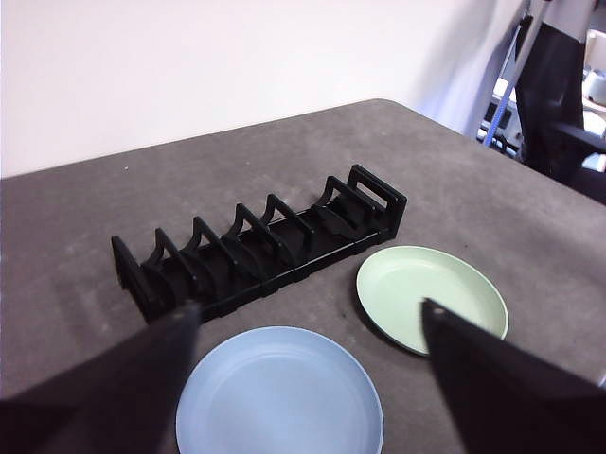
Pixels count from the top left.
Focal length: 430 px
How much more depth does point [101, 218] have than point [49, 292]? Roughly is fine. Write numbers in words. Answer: Eleven centimetres.
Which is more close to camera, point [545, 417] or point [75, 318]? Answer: Point [545, 417].
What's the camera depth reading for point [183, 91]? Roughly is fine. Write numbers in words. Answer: Eighty centimetres.
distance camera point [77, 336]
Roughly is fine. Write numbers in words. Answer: Forty-eight centimetres.
